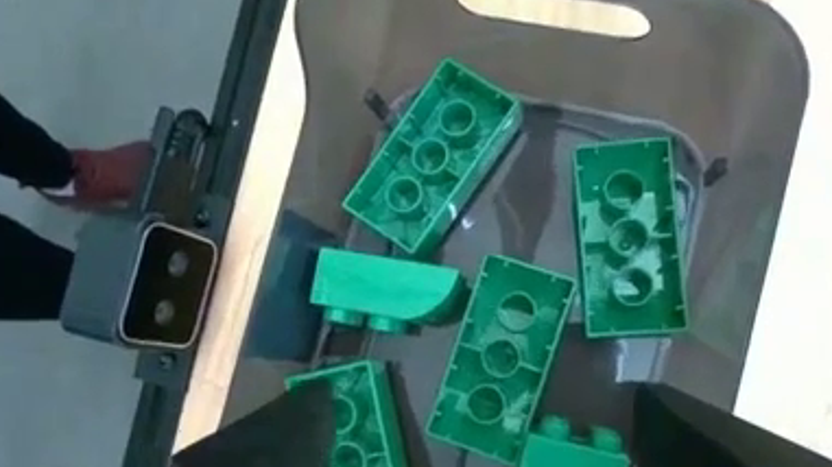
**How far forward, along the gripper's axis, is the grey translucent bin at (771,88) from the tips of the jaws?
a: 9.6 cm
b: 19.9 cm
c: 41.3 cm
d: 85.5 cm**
a

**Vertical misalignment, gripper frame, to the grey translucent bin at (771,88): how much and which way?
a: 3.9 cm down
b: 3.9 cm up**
b

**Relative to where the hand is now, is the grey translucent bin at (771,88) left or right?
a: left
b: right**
b

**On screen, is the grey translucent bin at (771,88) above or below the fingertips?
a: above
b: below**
a

